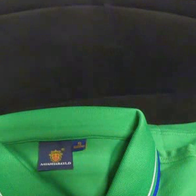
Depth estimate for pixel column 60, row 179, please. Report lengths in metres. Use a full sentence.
The depth of pixel column 60, row 179 is 0.145 meters.
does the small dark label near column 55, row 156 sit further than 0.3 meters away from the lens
no
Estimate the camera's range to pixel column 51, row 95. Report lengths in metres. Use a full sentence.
From where the picture was taken, pixel column 51, row 95 is about 0.696 meters away.
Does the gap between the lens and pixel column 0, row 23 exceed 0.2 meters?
yes
